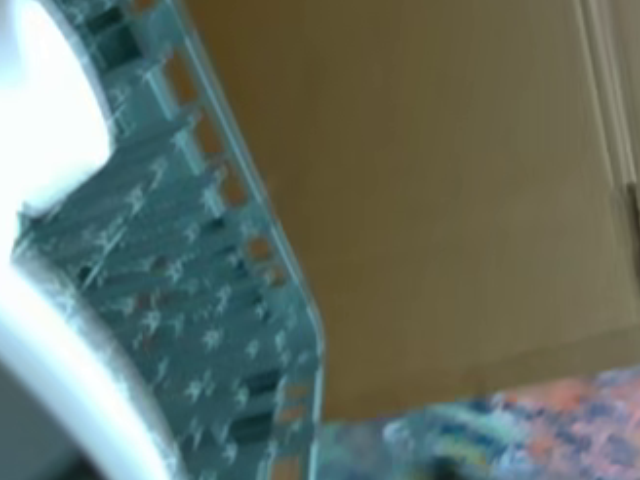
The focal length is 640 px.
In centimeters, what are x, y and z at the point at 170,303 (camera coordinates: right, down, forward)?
(-12.3, 5.2, 50.9)

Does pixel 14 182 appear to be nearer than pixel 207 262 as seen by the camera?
Yes

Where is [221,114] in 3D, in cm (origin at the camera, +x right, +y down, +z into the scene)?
(-8.9, -11.2, 56.3)

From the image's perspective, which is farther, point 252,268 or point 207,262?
point 252,268

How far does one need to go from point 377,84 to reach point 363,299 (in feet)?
0.812

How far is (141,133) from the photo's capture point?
20.97 inches

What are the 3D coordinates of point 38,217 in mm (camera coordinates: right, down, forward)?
(-175, -14, 378)

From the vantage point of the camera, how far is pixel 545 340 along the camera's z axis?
0.752 metres

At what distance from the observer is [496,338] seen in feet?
2.485

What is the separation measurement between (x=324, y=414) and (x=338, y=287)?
18.2 centimetres

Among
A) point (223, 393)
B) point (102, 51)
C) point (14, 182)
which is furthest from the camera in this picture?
point (223, 393)

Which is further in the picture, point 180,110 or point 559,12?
point 559,12

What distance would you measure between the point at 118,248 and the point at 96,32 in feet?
0.642

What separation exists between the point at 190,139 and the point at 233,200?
0.232 ft

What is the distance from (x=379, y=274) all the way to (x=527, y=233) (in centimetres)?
16.7

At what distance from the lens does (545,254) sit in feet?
2.353

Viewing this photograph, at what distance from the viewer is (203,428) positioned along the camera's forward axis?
0.524m

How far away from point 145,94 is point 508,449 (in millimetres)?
618

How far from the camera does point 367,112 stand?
0.683 meters

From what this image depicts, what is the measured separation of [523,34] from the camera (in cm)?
64.3

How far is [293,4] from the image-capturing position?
653mm

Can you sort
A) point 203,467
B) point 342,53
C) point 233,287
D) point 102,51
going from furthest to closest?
point 342,53 → point 233,287 → point 102,51 → point 203,467

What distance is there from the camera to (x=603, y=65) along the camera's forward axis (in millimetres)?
646
